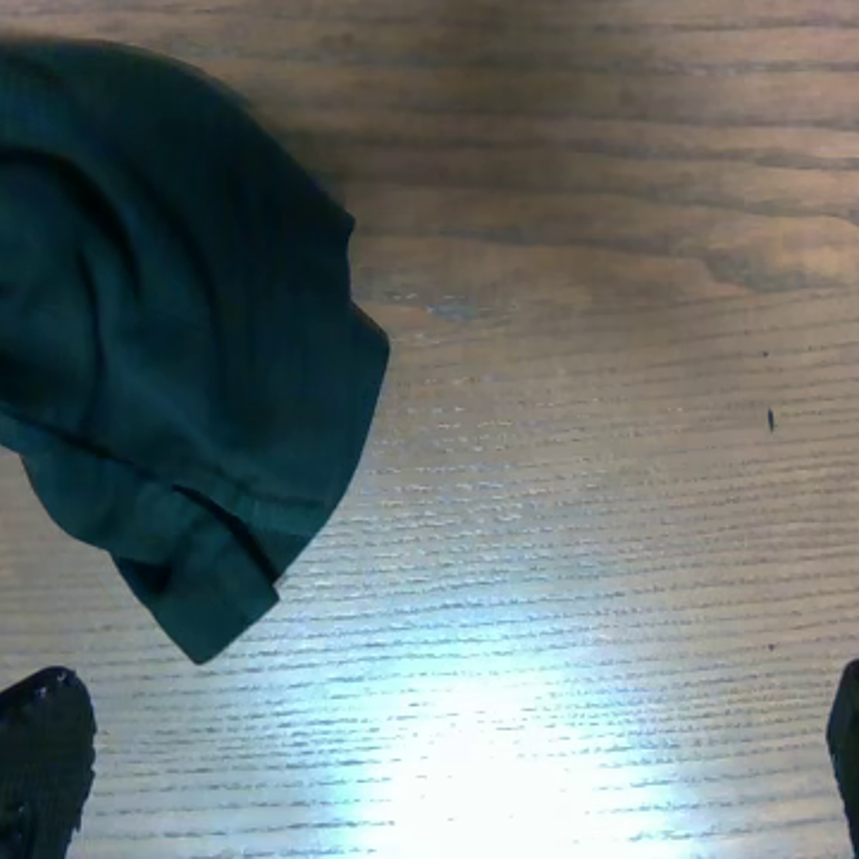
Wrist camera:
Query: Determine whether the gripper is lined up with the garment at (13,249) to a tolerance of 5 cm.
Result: No
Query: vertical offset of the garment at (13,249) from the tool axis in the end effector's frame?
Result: 3.1 cm up
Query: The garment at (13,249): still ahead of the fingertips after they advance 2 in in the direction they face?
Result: Yes
